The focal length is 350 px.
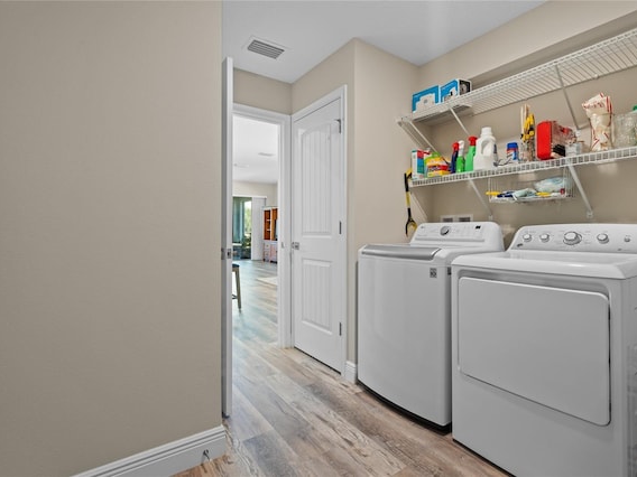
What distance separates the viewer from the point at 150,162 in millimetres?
1441

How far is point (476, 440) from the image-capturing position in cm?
153

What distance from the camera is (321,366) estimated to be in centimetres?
265

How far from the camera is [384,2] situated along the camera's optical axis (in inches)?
77.6

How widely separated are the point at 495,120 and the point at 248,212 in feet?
31.2

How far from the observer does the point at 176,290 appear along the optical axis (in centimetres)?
150

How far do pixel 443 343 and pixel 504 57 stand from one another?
178cm

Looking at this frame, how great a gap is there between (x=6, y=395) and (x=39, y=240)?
53cm

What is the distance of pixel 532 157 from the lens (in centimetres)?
186

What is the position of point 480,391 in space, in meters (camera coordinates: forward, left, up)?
(1.51, -0.72, -0.68)

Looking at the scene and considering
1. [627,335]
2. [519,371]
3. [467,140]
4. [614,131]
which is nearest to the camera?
[627,335]

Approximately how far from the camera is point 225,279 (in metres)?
1.80

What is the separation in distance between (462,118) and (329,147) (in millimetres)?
999

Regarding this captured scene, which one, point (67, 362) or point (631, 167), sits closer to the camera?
point (67, 362)

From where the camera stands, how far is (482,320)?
4.86 feet

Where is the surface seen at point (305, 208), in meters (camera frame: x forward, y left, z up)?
(2.91, 0.11, 0.25)

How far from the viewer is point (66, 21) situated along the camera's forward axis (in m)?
1.27

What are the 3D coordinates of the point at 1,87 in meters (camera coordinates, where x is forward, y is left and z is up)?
(1.17, 1.04, 0.50)

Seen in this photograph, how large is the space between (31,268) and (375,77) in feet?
7.23

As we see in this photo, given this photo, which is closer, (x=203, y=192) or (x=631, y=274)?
(x=631, y=274)

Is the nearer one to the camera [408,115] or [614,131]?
[614,131]

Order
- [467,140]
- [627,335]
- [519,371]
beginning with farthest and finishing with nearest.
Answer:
1. [467,140]
2. [519,371]
3. [627,335]

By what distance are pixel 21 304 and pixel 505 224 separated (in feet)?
8.11
